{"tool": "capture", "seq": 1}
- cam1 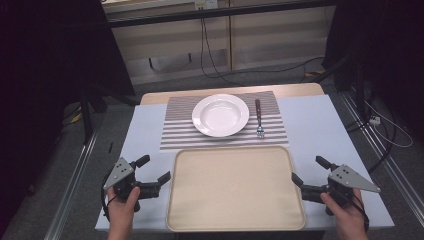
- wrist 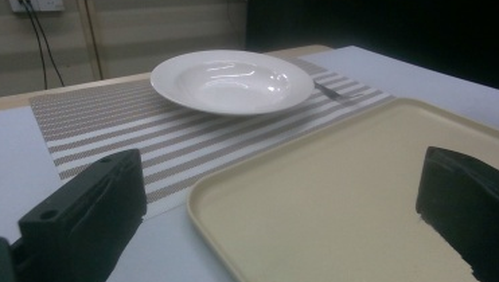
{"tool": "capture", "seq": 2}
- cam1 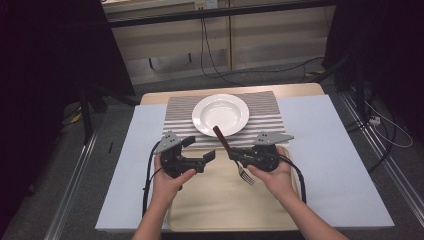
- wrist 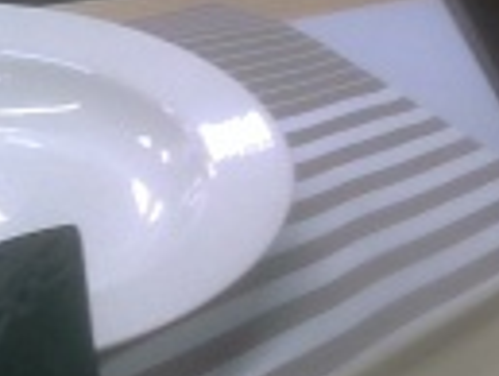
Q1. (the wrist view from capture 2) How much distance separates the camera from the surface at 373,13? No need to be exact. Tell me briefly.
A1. 54 cm, roughly.

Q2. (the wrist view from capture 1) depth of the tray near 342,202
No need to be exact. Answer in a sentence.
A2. The camera is 25 cm from the tray near 342,202.

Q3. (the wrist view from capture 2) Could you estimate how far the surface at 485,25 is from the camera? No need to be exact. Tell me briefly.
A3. Somewhere near 12 cm.

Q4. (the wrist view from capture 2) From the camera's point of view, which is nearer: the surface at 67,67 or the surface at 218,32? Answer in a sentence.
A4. The surface at 67,67 sits closer.

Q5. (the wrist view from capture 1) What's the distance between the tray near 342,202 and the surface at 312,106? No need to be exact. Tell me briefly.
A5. 19 cm

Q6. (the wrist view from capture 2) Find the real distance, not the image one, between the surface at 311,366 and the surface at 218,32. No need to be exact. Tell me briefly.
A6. Roughly 26 cm.

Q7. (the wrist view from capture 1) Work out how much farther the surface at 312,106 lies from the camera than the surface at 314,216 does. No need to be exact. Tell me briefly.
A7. Around 17 cm deeper.

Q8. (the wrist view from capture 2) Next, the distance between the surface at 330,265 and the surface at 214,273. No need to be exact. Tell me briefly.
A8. About 7 cm, straight-line.

